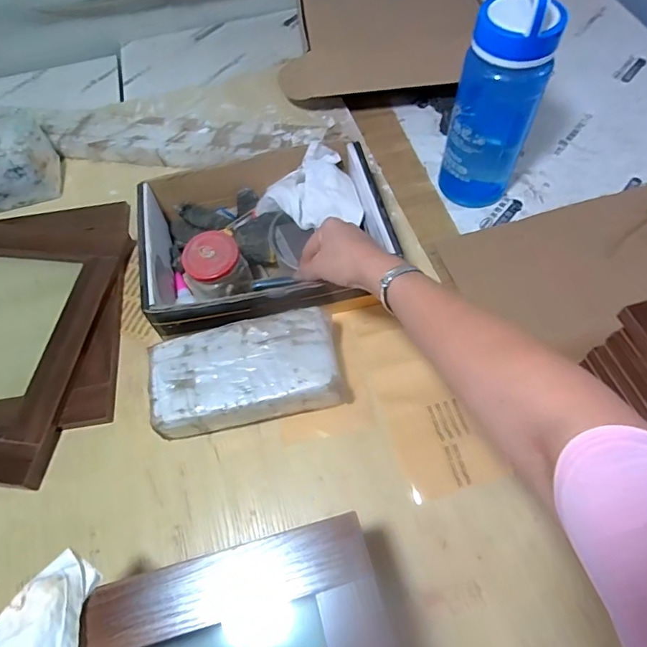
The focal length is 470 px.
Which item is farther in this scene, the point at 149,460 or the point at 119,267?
the point at 119,267

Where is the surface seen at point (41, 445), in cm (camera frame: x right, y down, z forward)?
(-31.6, 13.6, 51.9)

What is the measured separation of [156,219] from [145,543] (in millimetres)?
391

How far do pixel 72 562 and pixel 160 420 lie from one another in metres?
0.163

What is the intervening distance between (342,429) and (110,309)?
13.49 inches

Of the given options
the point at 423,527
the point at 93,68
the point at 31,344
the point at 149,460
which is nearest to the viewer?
the point at 423,527

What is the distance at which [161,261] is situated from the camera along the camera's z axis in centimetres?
57.8

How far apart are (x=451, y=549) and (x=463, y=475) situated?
7.4 cm

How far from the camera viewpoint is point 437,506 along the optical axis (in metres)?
0.493

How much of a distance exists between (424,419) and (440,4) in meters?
0.734

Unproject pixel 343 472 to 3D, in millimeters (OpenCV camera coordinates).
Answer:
(21, 163, 518)

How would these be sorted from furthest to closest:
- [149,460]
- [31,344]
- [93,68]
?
[93,68] > [31,344] > [149,460]

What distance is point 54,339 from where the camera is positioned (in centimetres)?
58.5

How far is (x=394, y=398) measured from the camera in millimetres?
548

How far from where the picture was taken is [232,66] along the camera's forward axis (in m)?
0.927

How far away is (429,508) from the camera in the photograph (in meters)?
0.493

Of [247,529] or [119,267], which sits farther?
[119,267]

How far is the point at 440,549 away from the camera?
473mm

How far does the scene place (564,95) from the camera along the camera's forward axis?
0.840 m

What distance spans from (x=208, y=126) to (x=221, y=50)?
305 mm

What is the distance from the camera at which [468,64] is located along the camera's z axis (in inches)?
22.37

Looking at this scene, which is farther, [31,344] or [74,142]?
[74,142]

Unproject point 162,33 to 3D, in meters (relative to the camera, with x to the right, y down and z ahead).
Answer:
(-0.344, -0.618, 0.985)
